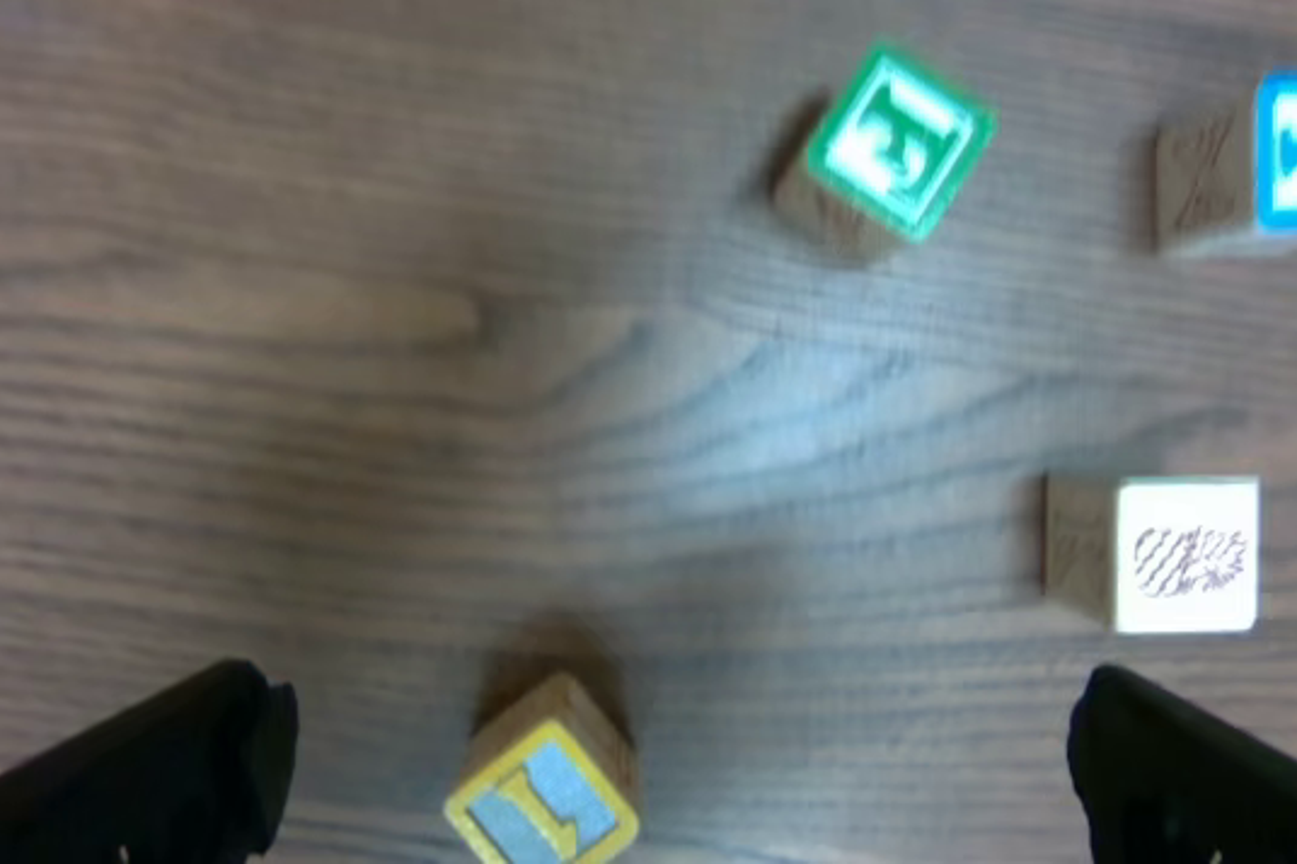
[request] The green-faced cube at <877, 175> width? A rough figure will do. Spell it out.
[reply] three centimetres
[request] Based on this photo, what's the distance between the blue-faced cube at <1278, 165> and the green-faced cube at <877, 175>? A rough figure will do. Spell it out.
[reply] eight centimetres
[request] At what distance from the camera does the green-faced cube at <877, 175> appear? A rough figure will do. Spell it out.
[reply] fifteen centimetres
